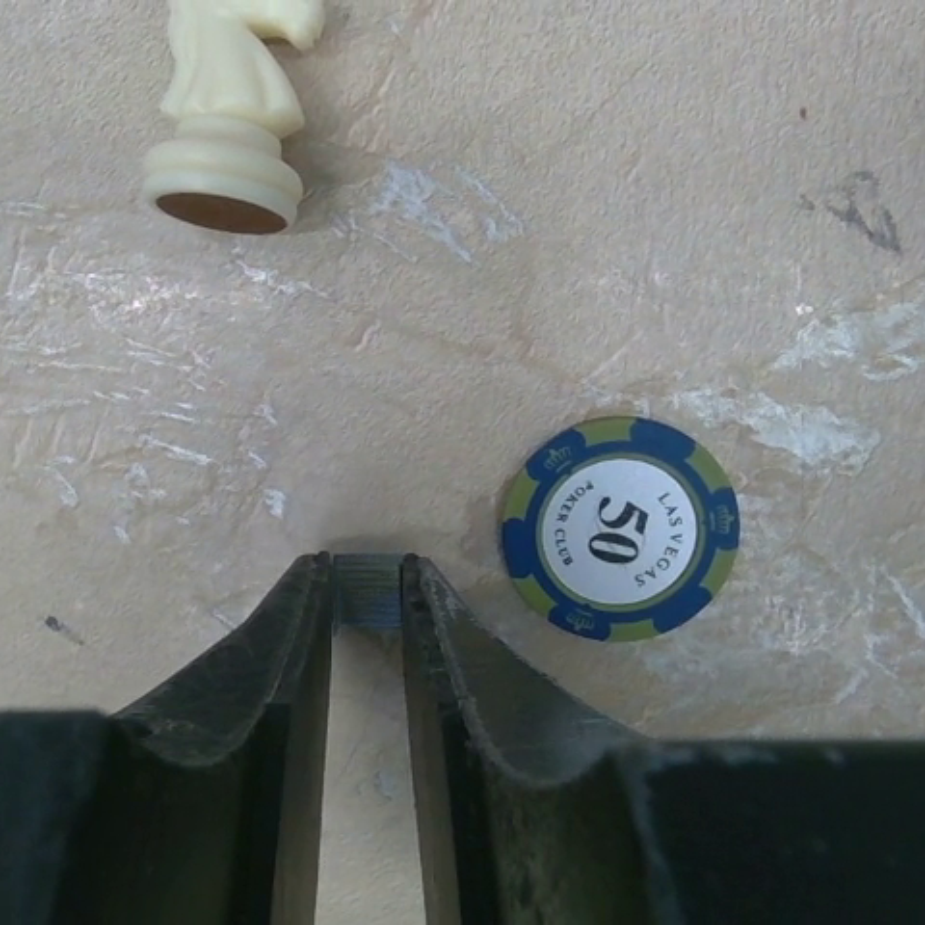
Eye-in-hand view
<question>Give me the width of the poker chip at (x=621, y=502), please. A rough figure will do.</question>
<answer>roughly 40 millimeters</answer>
<question>What is the distance between the camera and the poker chip at (x=621, y=502)? A rough figure will do.</question>
<answer>roughly 142 millimeters</answer>
